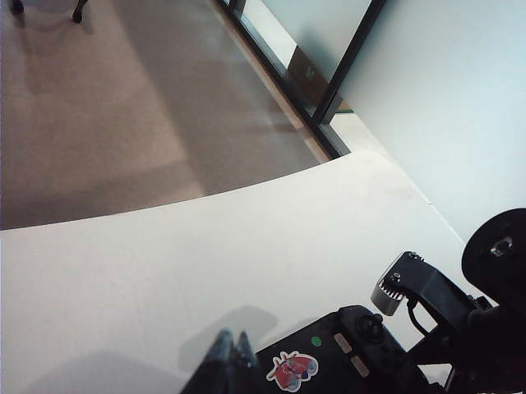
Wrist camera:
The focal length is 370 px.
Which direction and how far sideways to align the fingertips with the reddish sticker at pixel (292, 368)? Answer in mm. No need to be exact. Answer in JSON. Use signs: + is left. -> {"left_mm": -29}
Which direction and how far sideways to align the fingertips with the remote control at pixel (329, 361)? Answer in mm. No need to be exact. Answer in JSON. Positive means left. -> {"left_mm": -64}
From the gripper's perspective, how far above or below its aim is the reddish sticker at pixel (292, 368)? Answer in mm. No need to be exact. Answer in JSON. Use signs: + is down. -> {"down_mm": 223}
